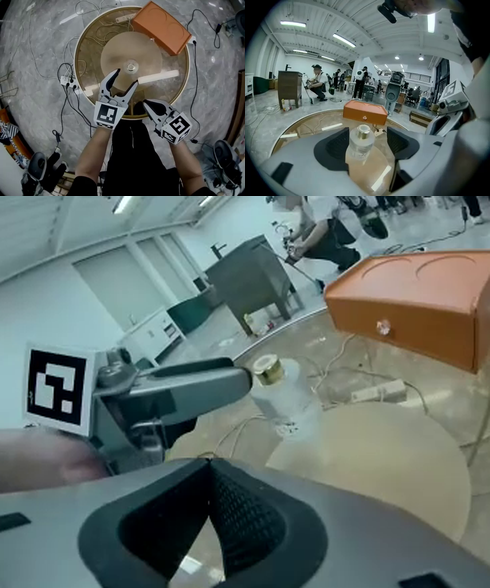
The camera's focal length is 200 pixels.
the point at 320,302 distance from viewpoint = 1.66 m
depth reading for the point at 156,212 = 3.57 m
Distance (the point at 156,212, the point at 320,302) = 5.02 m
range the point at 28,272 to the point at 344,419 = 4.45 m
